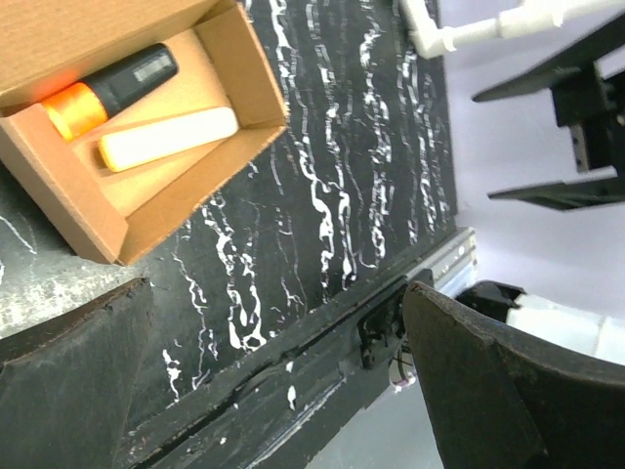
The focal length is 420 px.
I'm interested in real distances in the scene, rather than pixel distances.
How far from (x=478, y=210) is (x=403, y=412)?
382mm

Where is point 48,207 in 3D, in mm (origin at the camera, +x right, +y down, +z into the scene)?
(-148, -15, 226)

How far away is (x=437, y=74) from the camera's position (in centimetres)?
68.3

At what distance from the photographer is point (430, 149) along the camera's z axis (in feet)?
2.191

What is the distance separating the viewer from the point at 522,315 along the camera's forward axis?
0.475 metres

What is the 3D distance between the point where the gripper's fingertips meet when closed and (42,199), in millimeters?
161

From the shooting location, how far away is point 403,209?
603mm

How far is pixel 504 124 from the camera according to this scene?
0.705 m

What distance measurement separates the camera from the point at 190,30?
12.65 inches

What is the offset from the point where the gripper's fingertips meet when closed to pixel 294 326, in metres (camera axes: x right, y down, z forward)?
(-0.006, 0.075, 0.281)

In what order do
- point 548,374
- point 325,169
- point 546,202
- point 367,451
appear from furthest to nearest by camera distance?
point 367,451 > point 325,169 > point 546,202 > point 548,374

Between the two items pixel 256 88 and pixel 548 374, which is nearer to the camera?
pixel 548 374

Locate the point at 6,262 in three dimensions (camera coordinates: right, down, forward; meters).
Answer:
(-0.176, 0.016, 0.229)

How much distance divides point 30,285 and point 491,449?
0.255 m

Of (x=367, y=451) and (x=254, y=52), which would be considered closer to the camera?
(x=254, y=52)

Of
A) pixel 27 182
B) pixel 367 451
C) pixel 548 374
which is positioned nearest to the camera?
pixel 548 374

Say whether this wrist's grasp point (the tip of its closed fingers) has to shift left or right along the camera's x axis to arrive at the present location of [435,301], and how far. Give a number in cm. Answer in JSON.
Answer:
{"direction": "right", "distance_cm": 4.8}

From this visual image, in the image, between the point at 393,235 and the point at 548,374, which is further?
the point at 393,235

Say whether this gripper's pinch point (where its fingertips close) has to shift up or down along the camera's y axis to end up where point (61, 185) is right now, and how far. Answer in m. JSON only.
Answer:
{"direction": "up", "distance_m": 0.044}

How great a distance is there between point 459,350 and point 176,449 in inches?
11.80

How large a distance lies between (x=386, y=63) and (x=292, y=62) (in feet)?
0.624

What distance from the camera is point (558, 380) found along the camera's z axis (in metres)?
0.070

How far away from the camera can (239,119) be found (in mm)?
358

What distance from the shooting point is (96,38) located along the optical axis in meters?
0.212

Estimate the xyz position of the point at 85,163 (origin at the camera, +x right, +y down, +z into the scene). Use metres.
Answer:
(-0.145, -0.045, 0.260)

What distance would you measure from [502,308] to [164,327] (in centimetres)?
36.9

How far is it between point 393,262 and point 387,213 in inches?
2.67
